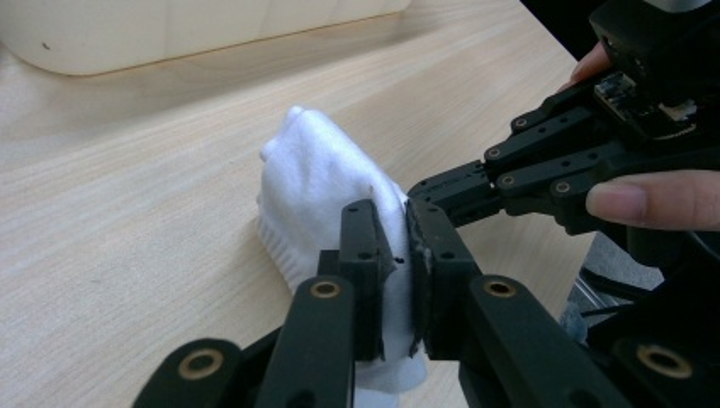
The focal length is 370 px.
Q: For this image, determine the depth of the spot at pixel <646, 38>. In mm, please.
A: ~119 mm
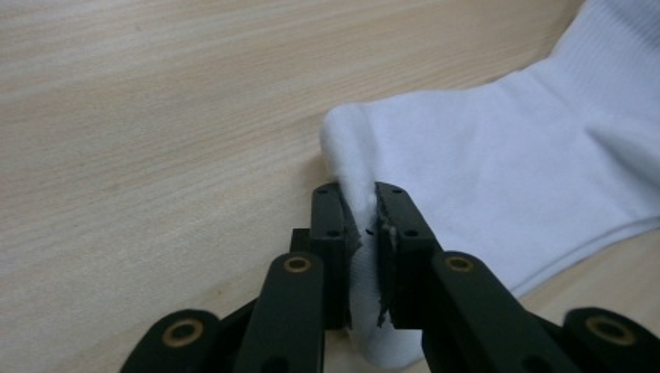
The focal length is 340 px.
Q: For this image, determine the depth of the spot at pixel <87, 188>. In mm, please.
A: ~101 mm
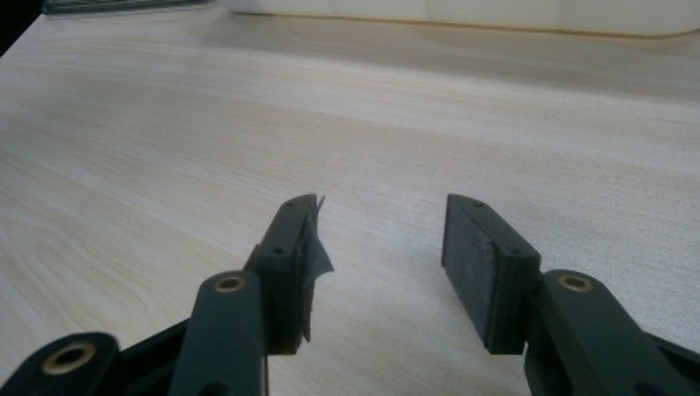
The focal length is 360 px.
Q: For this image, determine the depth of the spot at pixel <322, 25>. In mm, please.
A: ~213 mm
